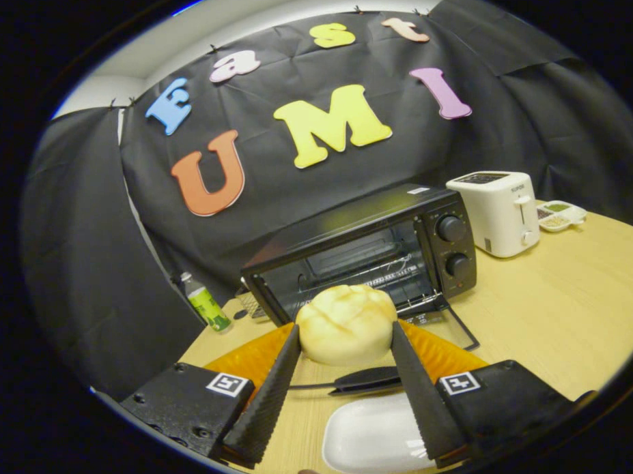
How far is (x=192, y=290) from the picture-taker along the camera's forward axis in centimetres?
48.8

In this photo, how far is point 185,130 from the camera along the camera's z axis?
689 mm

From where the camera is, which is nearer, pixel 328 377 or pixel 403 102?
pixel 328 377

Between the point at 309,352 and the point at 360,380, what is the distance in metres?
0.137

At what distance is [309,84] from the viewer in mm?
625

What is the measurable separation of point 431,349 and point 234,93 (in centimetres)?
99.9

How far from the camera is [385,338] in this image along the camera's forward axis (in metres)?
0.119

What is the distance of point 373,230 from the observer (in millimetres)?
268

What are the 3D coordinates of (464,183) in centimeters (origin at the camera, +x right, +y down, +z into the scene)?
(31.0, -13.5, 37.6)

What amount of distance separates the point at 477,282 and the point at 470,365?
32.6cm

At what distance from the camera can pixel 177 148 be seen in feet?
2.321

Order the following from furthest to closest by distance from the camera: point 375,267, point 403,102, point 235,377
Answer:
point 403,102
point 375,267
point 235,377

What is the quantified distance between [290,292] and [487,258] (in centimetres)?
40.3

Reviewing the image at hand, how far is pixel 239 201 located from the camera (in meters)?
0.731

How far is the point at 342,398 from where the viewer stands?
8.11 inches

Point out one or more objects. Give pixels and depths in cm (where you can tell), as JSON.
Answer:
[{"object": "wire rack", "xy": [396, 279]}, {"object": "green bottle", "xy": [205, 303], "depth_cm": 49.8}, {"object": "wooden table", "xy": [573, 297]}, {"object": "dark utensil", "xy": [359, 382], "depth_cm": 19.1}, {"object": "orange plate", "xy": [246, 361], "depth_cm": 8.9}, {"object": "black toaster oven", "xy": [348, 225], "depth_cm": 29.7}]

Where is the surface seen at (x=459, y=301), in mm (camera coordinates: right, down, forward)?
(228, 123, 288)

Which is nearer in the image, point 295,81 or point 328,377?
point 328,377
